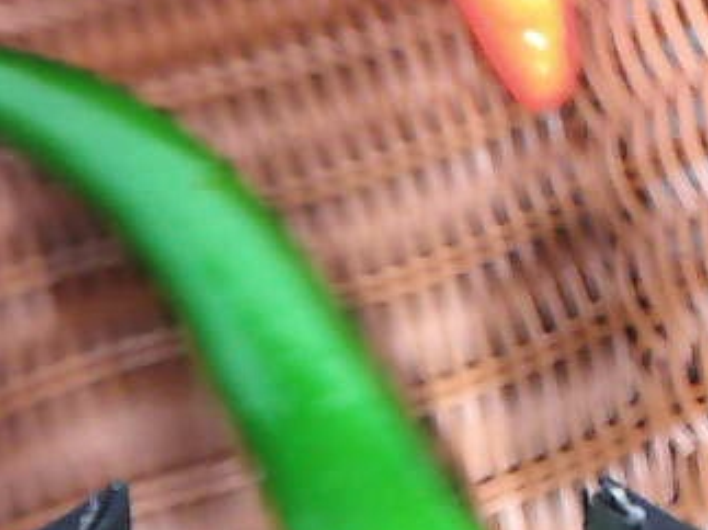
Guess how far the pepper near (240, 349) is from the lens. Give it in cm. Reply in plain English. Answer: About 15.5 cm from the camera.
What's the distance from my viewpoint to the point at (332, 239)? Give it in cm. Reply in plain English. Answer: Around 18.6 cm.
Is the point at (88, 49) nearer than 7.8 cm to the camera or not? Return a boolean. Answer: false
